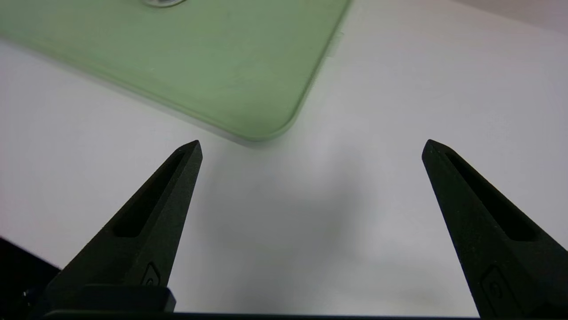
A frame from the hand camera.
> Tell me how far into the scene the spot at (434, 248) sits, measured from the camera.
0.211 m
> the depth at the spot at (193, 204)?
0.222 m
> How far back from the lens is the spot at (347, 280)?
0.204 m
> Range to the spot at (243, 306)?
0.199 m
